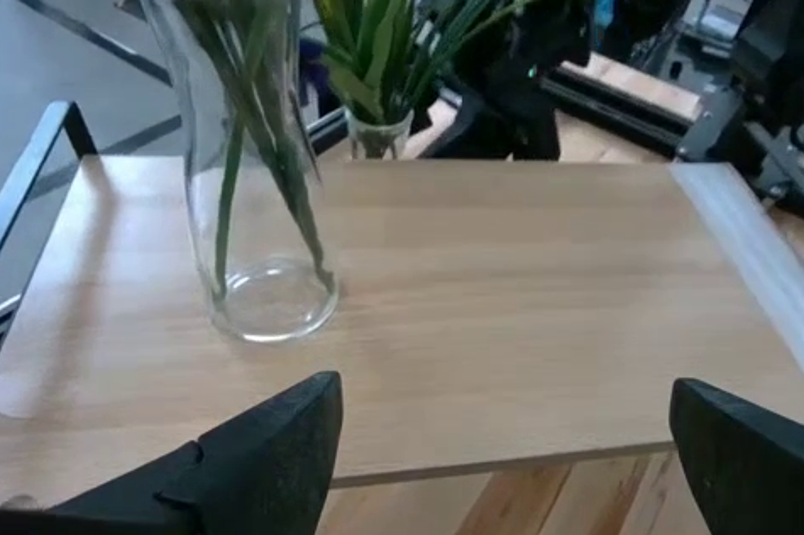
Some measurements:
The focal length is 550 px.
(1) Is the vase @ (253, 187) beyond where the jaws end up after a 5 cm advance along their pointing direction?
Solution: yes
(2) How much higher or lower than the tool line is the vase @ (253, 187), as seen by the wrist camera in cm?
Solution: Moving 3.0 cm up aligns it.
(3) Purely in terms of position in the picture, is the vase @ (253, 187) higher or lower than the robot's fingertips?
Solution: The vase @ (253, 187) is higher in the picture.
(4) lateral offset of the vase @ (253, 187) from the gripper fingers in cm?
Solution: 8.7 cm left to line up with the vase @ (253, 187).
